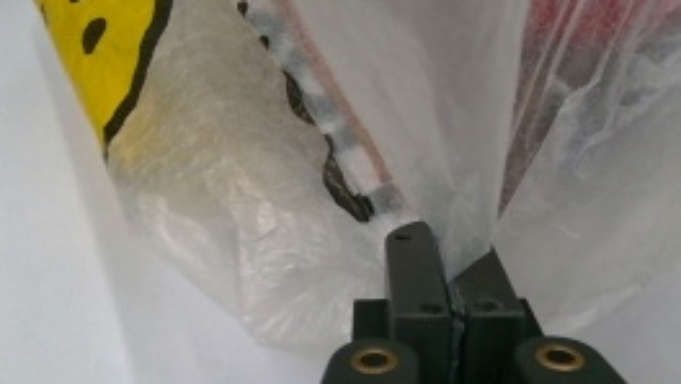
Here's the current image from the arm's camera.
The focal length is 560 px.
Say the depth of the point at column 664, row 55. 12.3 centimeters.
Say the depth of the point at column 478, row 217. 9.6 centimeters.
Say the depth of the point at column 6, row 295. 18.4 centimeters.
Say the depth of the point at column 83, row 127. 22.5 centimeters.
